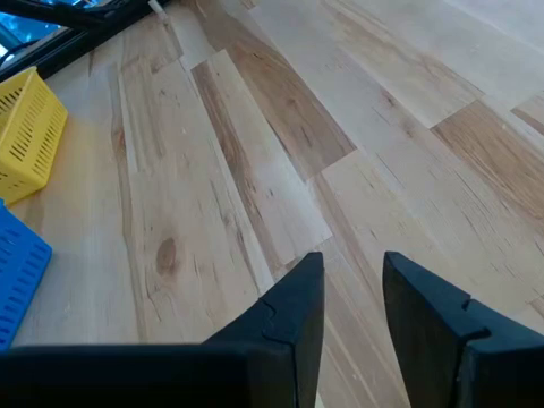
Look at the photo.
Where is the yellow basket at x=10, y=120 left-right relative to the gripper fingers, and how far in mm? Left 311mm
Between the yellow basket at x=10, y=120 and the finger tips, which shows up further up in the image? The yellow basket at x=10, y=120
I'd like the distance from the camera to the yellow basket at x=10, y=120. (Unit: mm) 351mm
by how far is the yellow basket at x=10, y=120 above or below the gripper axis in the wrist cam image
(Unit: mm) Up 8mm
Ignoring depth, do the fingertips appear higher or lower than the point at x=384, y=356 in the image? Higher
